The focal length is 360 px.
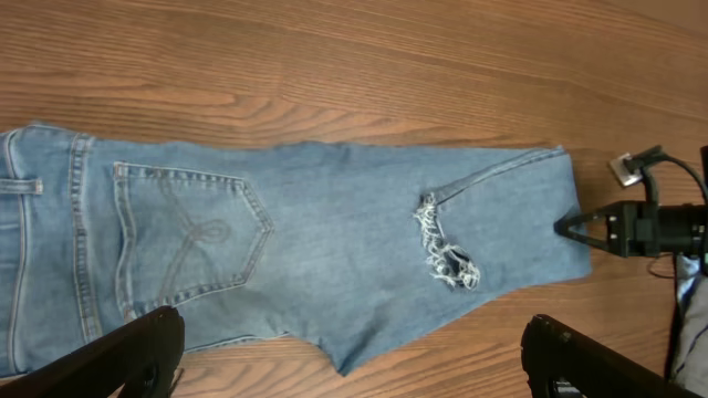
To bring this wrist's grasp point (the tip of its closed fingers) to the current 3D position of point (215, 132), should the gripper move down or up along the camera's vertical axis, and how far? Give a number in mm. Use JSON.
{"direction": "up", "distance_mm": 106}

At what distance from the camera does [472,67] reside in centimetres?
49.9

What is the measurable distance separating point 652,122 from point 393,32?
496 millimetres

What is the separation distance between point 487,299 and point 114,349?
1.545 ft

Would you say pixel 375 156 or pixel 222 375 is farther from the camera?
pixel 375 156

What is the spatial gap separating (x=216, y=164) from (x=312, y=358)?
0.234m

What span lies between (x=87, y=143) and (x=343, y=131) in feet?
0.848

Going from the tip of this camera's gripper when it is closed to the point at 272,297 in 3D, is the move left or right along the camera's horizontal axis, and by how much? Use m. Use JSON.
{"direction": "left", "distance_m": 0.087}

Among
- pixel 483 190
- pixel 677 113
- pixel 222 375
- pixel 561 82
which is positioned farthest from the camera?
pixel 677 113

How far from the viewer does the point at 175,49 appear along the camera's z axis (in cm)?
37.4

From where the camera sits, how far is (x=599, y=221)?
521 millimetres

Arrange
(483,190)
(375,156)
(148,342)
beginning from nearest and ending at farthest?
(148,342), (375,156), (483,190)

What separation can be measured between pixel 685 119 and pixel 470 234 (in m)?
0.516

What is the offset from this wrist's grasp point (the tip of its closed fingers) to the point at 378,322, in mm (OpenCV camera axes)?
(29, 110, 325)

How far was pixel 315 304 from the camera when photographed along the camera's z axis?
0.398 meters

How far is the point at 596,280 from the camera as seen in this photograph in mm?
540

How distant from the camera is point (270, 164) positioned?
0.396 metres

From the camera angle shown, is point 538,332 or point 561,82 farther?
point 561,82

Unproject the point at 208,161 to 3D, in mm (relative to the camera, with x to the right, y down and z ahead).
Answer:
(-153, -40, 375)

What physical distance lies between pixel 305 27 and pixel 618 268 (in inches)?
22.84

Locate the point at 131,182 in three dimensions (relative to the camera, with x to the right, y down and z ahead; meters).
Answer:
(-0.220, -0.017, 0.350)

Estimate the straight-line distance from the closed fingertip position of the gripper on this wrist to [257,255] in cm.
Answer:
30.6

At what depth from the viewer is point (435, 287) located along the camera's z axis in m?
0.449

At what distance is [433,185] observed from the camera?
1.512 ft

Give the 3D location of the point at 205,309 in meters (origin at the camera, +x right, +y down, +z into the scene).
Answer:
(-0.151, 0.110, 0.361)

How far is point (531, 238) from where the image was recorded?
1.658ft

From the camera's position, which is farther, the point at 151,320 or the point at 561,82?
the point at 561,82
